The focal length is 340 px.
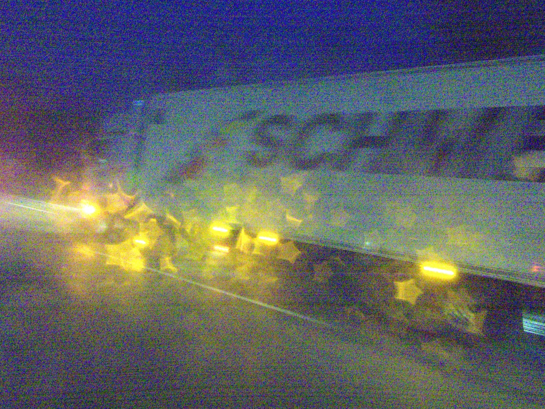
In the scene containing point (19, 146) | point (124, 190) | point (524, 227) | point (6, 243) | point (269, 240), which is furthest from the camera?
point (19, 146)

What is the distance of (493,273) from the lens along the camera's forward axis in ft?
14.7

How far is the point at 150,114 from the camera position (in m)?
9.12

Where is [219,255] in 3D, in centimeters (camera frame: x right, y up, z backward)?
(-119, -110, -762)

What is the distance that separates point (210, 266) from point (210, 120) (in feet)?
10.2

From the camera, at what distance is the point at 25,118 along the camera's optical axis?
63953mm

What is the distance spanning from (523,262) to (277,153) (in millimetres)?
4328

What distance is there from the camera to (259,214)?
6.71 metres

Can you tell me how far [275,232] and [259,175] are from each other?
121 cm

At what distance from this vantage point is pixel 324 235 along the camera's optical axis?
591 cm

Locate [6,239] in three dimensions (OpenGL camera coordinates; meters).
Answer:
(-6.43, -0.82, -8.37)

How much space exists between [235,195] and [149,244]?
2574mm

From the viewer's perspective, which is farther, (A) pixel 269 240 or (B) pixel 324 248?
(A) pixel 269 240

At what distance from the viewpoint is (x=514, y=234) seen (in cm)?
446

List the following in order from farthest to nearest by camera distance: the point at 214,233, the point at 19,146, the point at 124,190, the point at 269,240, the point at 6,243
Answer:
the point at 19,146
the point at 124,190
the point at 6,243
the point at 214,233
the point at 269,240

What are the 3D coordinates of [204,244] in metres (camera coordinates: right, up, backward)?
(-1.51, -0.86, -7.57)

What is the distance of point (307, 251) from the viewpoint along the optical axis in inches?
236

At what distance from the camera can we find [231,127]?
7.33 meters

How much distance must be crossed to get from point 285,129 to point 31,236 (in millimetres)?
7622

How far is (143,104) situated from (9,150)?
70.8 meters

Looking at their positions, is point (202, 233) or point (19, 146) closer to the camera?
point (202, 233)

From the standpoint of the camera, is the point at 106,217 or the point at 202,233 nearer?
the point at 202,233

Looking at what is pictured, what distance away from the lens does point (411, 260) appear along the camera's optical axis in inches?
199
